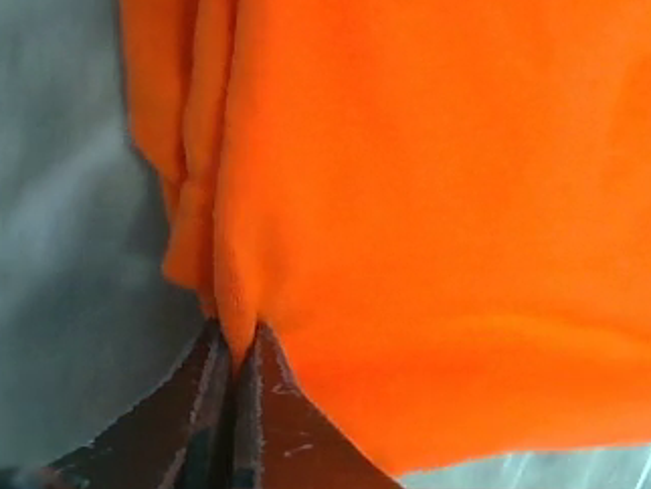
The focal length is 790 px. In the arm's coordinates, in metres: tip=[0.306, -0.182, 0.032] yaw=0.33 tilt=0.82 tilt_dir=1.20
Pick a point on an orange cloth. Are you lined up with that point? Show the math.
Orange cloth: pixel (504, 43)
Spot straight below the gripper: (187, 304)
Offset right in the image ≈ 0.073 m
Offset up in the image ≈ 0.053 m
Image right, in the arm's axes = (cos(yaw), sin(yaw)) = (cos(0.33), sin(0.33)) = (0.946, 0.324)
Image up, in the arm's axes = (-sin(yaw), cos(yaw)) = (-0.324, 0.946)
Move = offset right * image right + offset up * image up = 0.073 * (0.946, 0.324) + 0.053 * (-0.324, 0.946) = (0.052, 0.074) m
New position = tip + move = (0.306, -0.182) + (0.052, 0.074) = (0.358, -0.108) m
Length of the move = sqrt(0.052^2 + 0.074^2) = 0.090 m
Lined up (within 0.02 m)? 0.090 >= 0.02, so no
